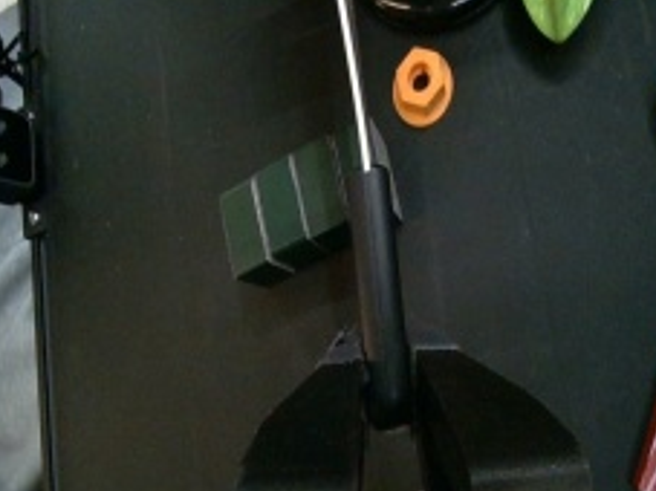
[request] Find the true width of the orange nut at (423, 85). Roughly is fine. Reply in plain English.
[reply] To fit around the orange nut at (423, 85), the fingers should spread 3 cm.
